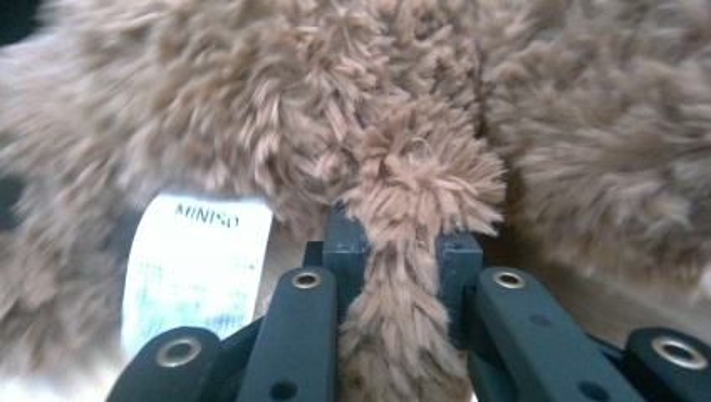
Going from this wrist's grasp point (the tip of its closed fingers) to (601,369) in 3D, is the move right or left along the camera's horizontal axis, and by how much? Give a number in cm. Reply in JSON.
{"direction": "right", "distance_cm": 2.9}

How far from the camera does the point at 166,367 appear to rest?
0.189 ft

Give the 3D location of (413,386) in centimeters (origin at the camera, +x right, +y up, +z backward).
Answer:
(1.3, -4.2, -8.1)

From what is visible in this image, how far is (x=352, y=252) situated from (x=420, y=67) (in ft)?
0.185

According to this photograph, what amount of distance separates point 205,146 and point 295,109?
0.094 feet

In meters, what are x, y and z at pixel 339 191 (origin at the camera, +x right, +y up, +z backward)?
(-0.004, 0.003, -0.107)

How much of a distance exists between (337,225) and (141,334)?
0.198 ft

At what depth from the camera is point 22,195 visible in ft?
0.354

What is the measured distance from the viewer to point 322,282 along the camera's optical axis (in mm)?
77

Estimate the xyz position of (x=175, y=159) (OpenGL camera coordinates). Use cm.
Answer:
(-5.3, 1.2, -10.7)

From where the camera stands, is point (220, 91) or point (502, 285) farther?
point (220, 91)

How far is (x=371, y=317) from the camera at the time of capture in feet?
0.271

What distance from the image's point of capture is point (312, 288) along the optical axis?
75 mm

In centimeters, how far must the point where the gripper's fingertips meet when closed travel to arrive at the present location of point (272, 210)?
3.4

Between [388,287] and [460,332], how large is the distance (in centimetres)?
2.1

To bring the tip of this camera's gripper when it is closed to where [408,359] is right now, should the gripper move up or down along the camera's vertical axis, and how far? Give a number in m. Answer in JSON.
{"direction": "down", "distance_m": 0.029}

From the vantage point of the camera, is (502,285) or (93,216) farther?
(93,216)

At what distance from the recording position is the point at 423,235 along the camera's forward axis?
90 millimetres

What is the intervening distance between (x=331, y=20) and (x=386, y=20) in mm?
15

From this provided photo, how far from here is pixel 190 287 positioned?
9.7cm

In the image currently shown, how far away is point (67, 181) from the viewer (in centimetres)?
10.8

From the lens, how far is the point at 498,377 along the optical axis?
0.073 meters

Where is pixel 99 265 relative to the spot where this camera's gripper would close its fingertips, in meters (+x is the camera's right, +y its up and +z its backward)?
(-0.088, -0.014, 0.000)

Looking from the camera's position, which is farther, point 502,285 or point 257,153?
point 257,153

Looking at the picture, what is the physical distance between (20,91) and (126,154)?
0.046 meters
